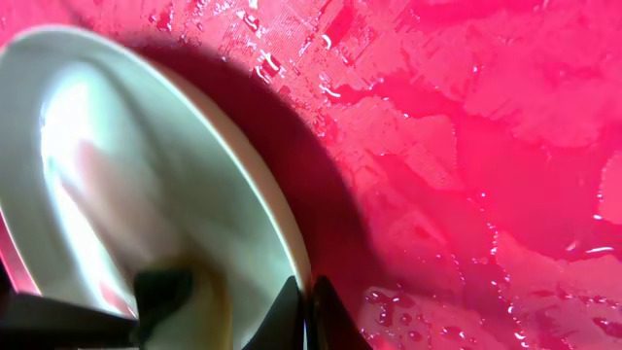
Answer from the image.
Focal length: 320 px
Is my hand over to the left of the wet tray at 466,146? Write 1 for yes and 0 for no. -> 1
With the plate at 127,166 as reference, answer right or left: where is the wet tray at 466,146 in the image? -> right
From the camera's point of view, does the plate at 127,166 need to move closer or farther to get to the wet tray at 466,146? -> closer
